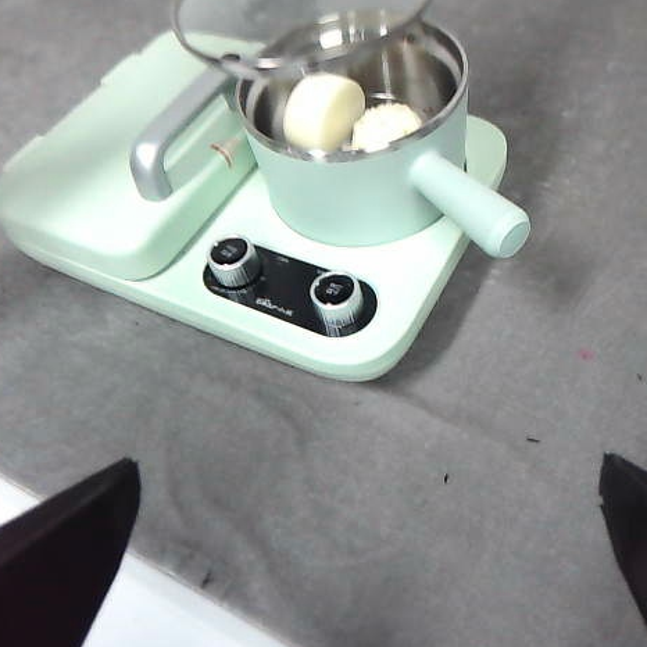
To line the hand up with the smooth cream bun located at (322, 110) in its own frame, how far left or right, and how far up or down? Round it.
Left 3 centimetres and up 5 centimetres.

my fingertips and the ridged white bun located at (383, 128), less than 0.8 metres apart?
Yes.

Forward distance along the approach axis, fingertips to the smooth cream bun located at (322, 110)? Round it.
36 centimetres.

